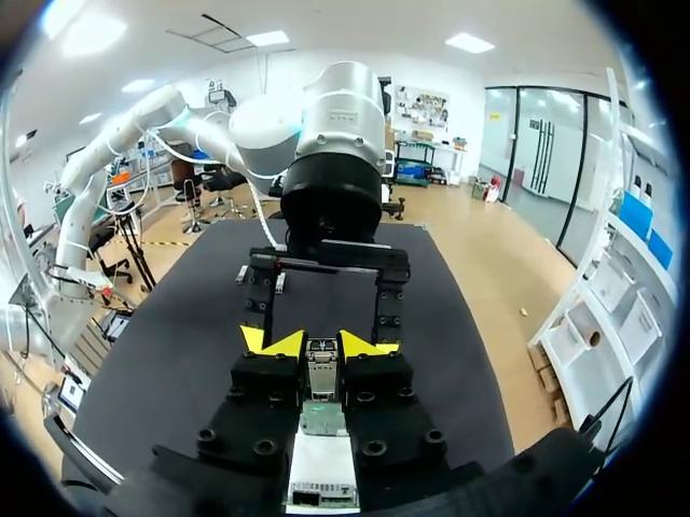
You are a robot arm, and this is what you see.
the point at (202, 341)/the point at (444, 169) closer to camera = the point at (202, 341)
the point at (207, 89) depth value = 2.97 m
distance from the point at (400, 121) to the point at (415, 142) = 0.49 m
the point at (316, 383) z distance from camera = 0.11 m
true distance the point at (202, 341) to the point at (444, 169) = 4.50 m
